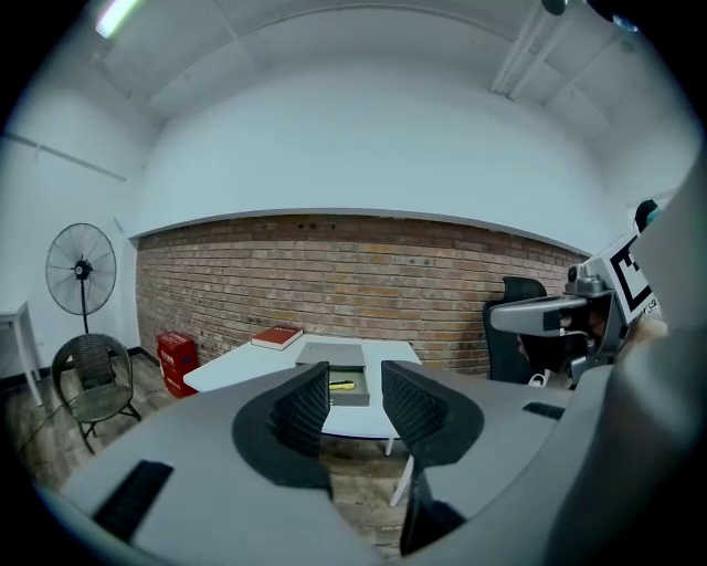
Quick one: depth of the point at column 337, row 348? -> ~0.632 metres
I need to know which is nearer the camera, the point at column 268, row 174 or the point at column 262, row 251. -> the point at column 268, row 174
Please determine whether the point at column 238, row 177 is closer to the camera than the point at column 330, row 363. -> no
I need to know if the point at column 320, row 286 is closer than 0.4 metres to the camera. -> no
Using depth, how far is the point at column 337, row 348 from the point at column 268, row 174? -> ~0.954 metres
Could you tell me how far apart the point at column 296, row 327 and the point at column 262, row 251 really are? -> ~0.493 metres
What's the depth of the point at column 296, row 327 in this frame? -> ~0.893 metres
